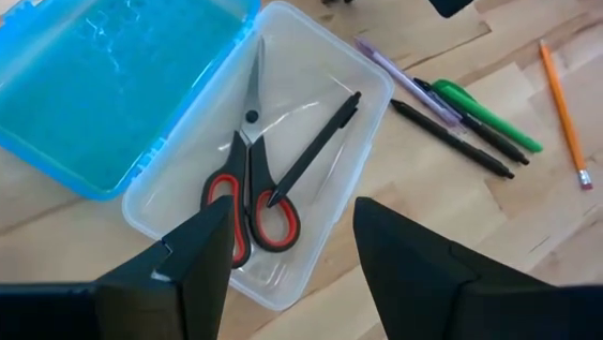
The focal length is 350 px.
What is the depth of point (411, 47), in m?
0.366
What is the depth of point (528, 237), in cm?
33.9
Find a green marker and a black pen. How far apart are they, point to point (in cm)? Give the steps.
Green marker: pixel (447, 89), depth ≈ 35.9 cm
Black pen: pixel (472, 152), depth ≈ 34.4 cm
Offset across the image ≈ 6.8 cm
Depth offset = 35.9 − 34.4 = 1.5 cm
Distance = √(offset across the image² + depth offset²) = √(6.8² + 1.5²) = 7.0 cm
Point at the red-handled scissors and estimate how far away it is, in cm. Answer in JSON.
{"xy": [250, 141], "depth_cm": 29.2}
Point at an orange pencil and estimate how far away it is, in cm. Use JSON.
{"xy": [558, 97], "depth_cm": 40.1}
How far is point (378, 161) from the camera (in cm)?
31.9
